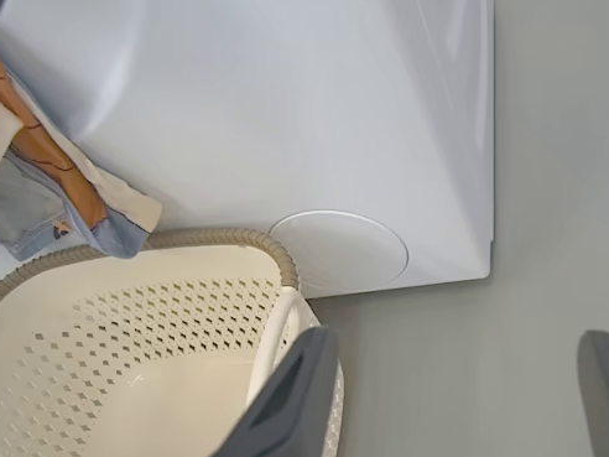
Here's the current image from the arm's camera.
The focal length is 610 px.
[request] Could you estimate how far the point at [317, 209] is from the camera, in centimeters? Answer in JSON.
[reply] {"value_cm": 42.1}
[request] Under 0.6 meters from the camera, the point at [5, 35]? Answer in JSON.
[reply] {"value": true}
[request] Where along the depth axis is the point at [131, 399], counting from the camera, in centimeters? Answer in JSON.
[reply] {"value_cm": 57.3}
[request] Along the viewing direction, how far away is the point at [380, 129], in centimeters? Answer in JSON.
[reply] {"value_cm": 35.1}
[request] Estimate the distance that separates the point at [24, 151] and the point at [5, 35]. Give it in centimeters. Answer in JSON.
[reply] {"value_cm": 6.6}
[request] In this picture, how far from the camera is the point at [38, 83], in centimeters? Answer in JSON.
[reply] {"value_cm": 39.9}
